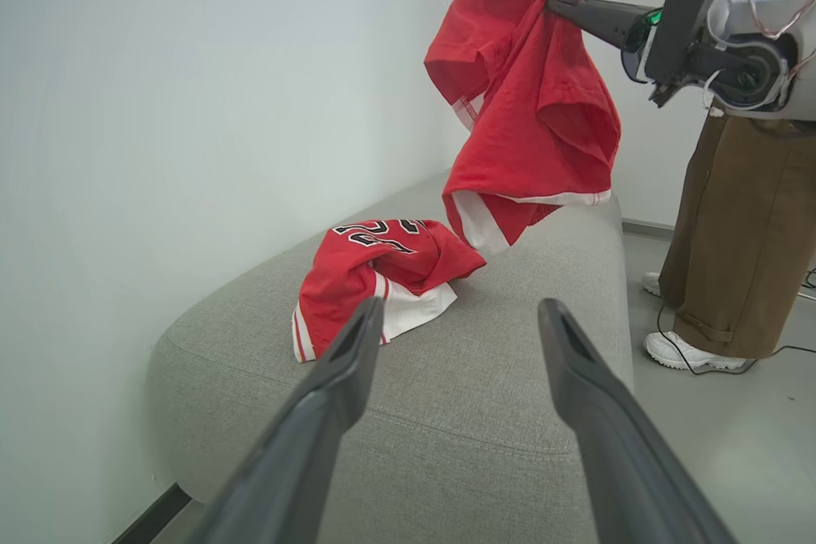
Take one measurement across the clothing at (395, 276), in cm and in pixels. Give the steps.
Real size ≈ 20.7 cm
Edges: (299, 299), (481, 257)
Apparent size = sqrt((481 - 299)^2 + (299 - 257)^2) = 187 px
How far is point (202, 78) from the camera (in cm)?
46.7
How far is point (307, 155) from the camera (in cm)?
67.3
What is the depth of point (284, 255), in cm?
58.1
